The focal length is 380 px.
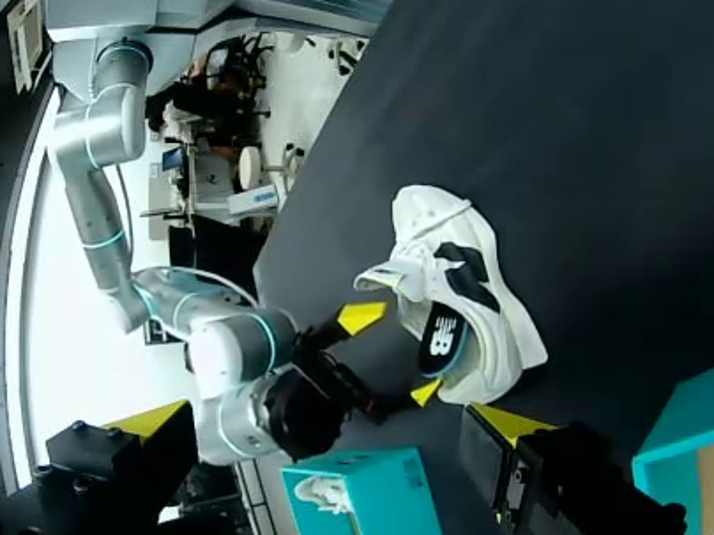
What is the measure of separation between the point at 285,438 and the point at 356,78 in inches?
24.07

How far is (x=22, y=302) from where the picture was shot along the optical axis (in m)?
2.48

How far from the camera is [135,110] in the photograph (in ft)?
1.70

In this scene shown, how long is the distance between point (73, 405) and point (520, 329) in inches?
137.77

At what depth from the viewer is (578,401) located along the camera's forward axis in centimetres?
32.3

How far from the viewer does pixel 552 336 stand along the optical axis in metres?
0.36

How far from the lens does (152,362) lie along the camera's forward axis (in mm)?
2916

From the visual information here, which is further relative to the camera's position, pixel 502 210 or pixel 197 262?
pixel 197 262

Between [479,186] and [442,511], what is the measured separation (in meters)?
0.49

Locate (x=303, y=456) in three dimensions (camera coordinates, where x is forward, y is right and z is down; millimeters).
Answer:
(330, -50, 185)

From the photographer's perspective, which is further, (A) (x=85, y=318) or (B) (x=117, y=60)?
(A) (x=85, y=318)

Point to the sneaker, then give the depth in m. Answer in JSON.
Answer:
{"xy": [465, 299], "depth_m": 0.364}

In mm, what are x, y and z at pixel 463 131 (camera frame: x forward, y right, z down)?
(442, 139, -173)

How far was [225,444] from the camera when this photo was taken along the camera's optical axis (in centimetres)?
43.9

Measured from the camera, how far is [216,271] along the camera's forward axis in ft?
7.04

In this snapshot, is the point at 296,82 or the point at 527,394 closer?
the point at 527,394

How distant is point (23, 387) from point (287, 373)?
11.497 feet

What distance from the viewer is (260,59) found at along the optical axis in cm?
352.0
